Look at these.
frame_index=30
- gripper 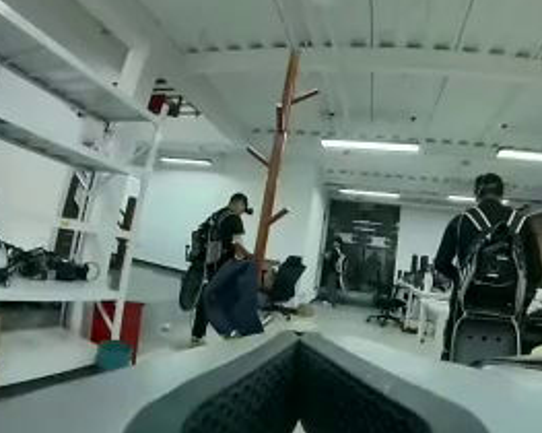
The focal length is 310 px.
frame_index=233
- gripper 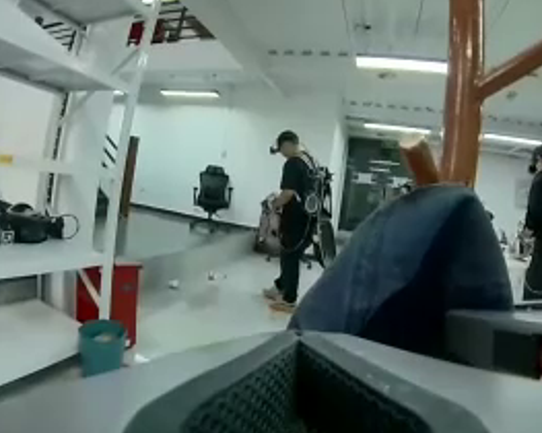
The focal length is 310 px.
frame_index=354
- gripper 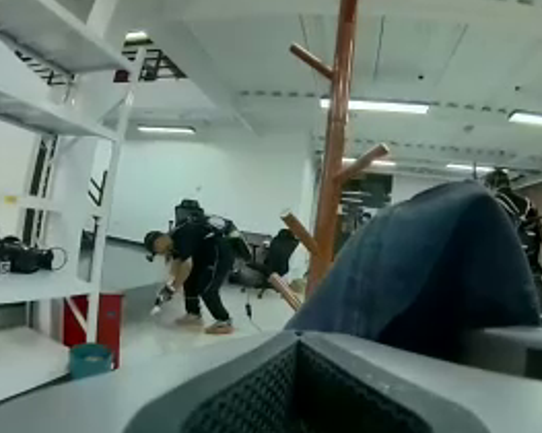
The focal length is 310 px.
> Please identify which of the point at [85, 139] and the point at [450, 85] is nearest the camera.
the point at [85, 139]
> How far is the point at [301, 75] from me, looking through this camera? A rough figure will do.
approximately 3.4 meters
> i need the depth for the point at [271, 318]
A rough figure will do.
approximately 3.5 meters
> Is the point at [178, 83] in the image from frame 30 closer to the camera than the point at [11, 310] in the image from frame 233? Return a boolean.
false
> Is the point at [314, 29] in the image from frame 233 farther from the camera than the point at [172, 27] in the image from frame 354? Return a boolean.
true
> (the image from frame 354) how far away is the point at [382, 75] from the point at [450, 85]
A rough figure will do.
approximately 0.8 meters
